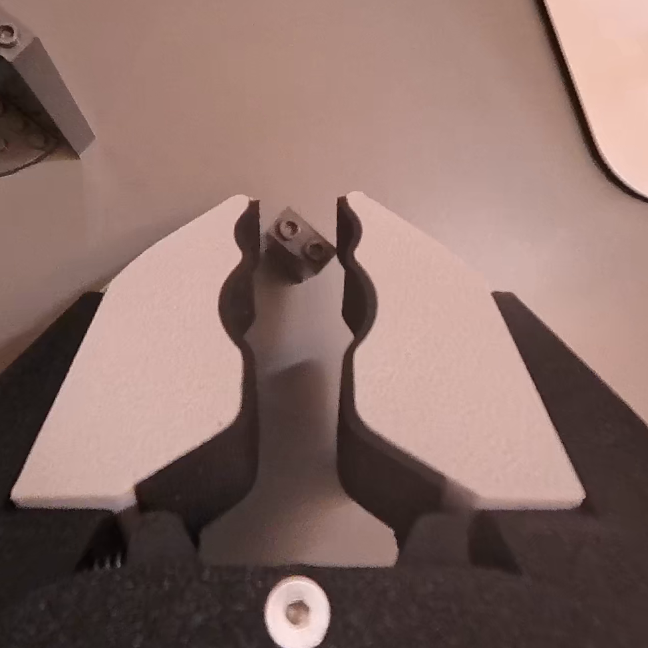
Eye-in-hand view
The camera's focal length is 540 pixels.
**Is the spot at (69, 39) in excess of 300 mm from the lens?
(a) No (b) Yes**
(a) No

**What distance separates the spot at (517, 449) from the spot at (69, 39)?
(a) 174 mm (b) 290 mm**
(a) 174 mm

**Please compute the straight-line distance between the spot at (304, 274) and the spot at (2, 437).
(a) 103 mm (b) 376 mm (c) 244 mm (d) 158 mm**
(a) 103 mm

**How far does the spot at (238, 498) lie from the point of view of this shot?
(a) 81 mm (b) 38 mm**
(a) 81 mm

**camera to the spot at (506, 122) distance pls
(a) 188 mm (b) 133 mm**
(a) 188 mm

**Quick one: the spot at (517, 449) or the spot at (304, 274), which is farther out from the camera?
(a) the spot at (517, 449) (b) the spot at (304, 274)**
(b) the spot at (304, 274)

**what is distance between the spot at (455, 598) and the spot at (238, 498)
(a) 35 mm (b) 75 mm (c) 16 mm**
(a) 35 mm

